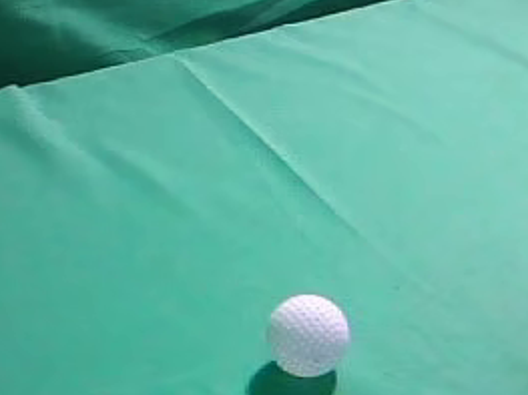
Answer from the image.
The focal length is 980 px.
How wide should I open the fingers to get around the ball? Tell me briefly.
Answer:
Roughly 38 millimeters.
